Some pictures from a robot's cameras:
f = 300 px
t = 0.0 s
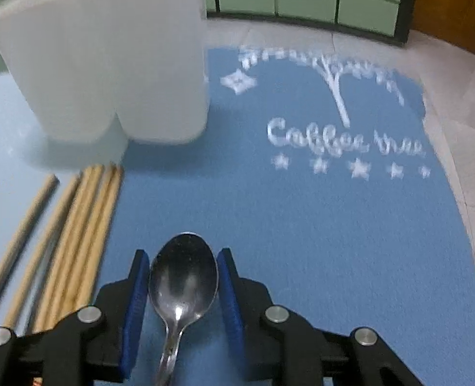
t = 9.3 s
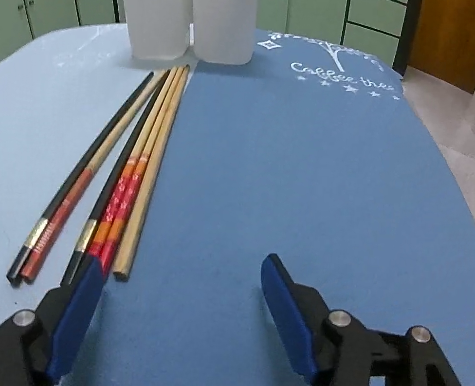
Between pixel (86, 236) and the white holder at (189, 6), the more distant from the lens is the white holder at (189, 6).
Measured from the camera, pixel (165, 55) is 12 inches away.
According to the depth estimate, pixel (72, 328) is 3 inches from the camera.
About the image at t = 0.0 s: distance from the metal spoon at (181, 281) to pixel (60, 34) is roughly 6 inches
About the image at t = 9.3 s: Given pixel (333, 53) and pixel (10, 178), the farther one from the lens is pixel (333, 53).
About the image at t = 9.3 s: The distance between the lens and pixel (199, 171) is 7 inches.
